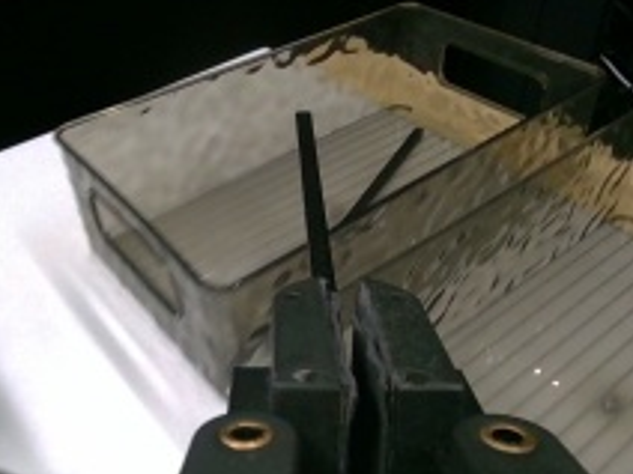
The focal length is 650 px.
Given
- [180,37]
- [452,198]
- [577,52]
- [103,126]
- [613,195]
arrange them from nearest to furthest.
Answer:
[452,198]
[103,126]
[613,195]
[180,37]
[577,52]

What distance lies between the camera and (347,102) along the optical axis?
46.3cm

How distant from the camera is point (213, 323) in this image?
257 mm

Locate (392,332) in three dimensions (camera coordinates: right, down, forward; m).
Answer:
(0.010, 0.012, 0.084)

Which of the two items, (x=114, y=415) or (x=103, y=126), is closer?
(x=114, y=415)

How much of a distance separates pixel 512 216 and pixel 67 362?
0.22 m

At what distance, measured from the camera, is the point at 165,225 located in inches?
15.26

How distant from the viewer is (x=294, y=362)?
78 mm

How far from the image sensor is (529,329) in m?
0.32

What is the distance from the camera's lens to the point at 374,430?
0.08 metres

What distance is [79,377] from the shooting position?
0.30m

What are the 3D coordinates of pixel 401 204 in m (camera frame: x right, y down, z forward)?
(0.036, -0.014, 0.287)

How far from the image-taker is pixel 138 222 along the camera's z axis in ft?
0.90

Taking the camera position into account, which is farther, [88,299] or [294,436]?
[88,299]

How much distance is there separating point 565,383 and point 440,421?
24.9 cm

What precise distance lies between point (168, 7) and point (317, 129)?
0.68 metres

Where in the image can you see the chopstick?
(309, 195)

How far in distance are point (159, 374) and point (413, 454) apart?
25.0cm
